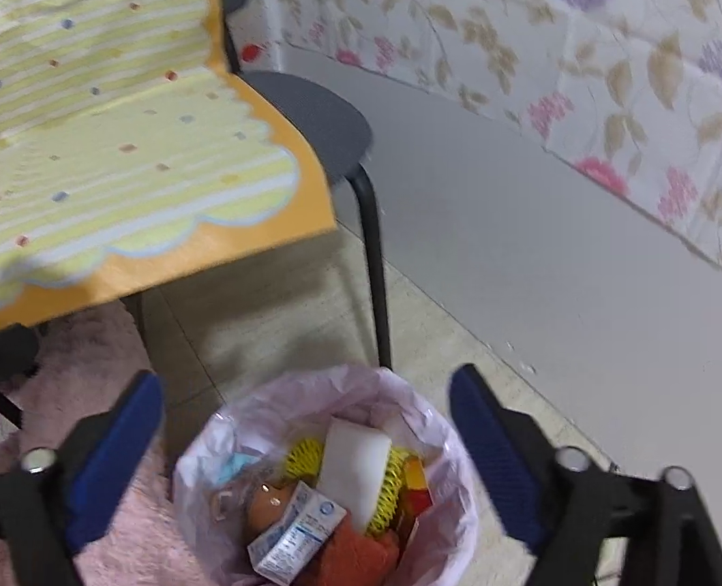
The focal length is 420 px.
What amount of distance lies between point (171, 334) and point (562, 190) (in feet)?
2.404

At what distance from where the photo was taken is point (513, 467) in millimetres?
80

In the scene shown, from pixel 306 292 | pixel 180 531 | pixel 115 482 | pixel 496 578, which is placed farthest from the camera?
pixel 306 292

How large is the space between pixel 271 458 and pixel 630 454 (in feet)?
1.890

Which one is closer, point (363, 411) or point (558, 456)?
point (558, 456)

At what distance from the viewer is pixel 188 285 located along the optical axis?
867 mm

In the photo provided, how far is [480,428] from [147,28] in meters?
0.631

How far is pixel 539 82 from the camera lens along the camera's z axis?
0.440m

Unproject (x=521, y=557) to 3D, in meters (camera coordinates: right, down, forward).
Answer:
(0.258, 0.403, 0.517)

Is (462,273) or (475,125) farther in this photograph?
(462,273)

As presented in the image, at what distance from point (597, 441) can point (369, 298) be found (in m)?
0.532

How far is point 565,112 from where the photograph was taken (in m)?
0.435

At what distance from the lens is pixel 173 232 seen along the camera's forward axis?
0.941 feet

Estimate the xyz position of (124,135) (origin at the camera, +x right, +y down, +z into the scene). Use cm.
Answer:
(-25.9, -17.4, 38.9)

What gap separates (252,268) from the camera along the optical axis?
910mm

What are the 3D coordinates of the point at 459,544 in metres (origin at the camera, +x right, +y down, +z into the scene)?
(0.090, 0.213, 0.305)

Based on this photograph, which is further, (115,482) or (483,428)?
(483,428)

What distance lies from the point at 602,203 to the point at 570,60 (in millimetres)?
176

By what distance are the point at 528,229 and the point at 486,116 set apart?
0.562 feet

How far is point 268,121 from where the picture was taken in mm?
377

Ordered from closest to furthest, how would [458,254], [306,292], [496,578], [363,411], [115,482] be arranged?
[115,482], [363,411], [496,578], [458,254], [306,292]

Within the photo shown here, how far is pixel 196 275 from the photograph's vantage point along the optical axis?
89.0cm

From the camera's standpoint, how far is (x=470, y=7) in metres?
0.449
